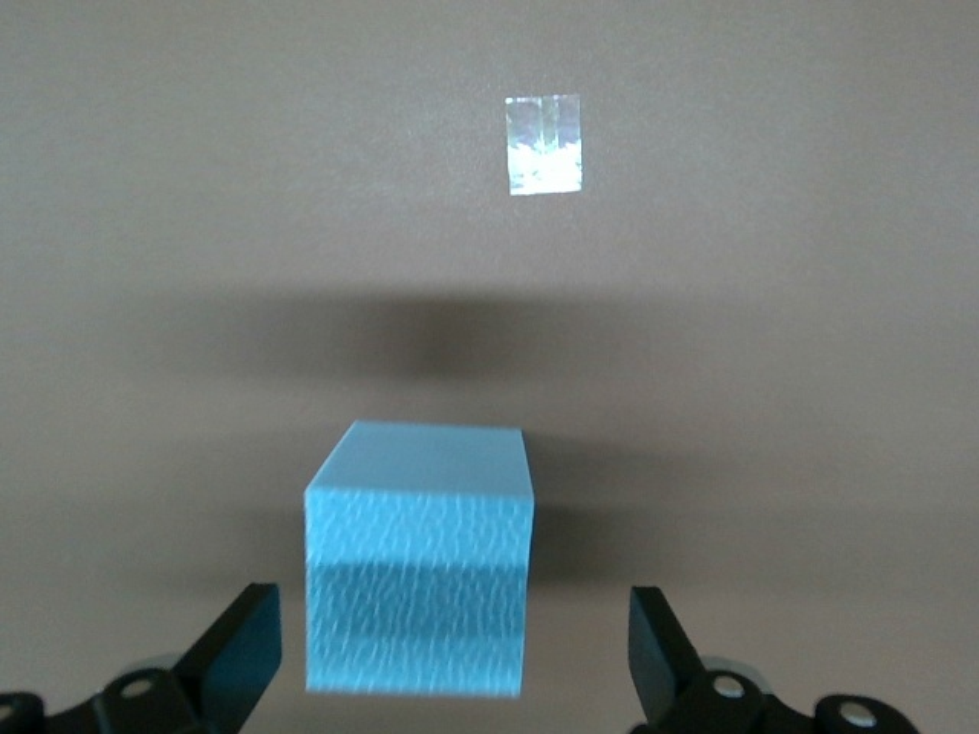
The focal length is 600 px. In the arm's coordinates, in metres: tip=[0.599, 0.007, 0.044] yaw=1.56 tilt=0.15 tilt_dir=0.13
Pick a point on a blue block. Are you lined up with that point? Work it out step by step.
Blue block: at (419, 511)
Going straight down, the gripper lands at: (457, 597)
Offset right in the picture: about -0.008 m
Offset up in the picture: about 0.028 m
Picture right, in the arm's axes = (cos(yaw), sin(yaw)) = (cos(1.56), sin(1.56)) = (0.011, 1.000)
Picture up, in the arm's axes = (-sin(yaw), cos(yaw)) = (-1.000, 0.011)
Move = offset right * picture right + offset up * picture up = -0.008 * (0.011, 1.000) + 0.028 * (-1.000, 0.011) = (-0.028, -0.008) m
New position = tip + move = (0.599, 0.007) + (-0.028, -0.008) = (0.571, -0.001) m
Length of the move = sqrt((-0.028)^2 + (-0.008)^2) = 0.029 m
Lined up (within 0.02 m)? 0.029 >= 0.02, so no
